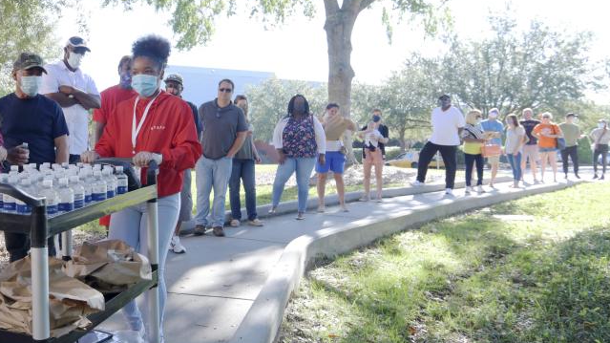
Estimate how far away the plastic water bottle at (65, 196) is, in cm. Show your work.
Opposite edges: (63, 176), (66, 212)
Real size: about 15.8 cm
Size in pixels = sqrt((66 - 63)^2 + (212 - 176)^2) = 36 px
Focal length: about 570 px
Distance = focal length * real size / size in pixels = 570 * 15.8 / 36 = 250.2 cm
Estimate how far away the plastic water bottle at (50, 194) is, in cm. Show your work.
Opposite edges: (46, 177), (51, 216)
Real size: about 16.8 cm
Size in pixels = sqrt((51 - 46)^2 + (216 - 177)^2) = 39 px
Distance = focal length * real size / size in pixels = 570 * 16.8 / 39 = 245.5 cm
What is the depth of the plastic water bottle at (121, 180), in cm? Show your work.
Opposite edges: (119, 166), (123, 193)
Real size: about 14.8 cm
Size in pixels = sqrt((123 - 119)^2 + (193 - 166)^2) = 27 px
Distance = focal length * real size / size in pixels = 570 * 14.8 / 27 = 312.4 cm
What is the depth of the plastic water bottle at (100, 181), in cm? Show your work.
Opposite edges: (99, 165), (99, 201)
Real size: about 18.1 cm
Size in pixels = 201 - 165 = 36 px
Distance = focal length * real size / size in pixels = 570 * 18.1 / 36 = 286.6 cm
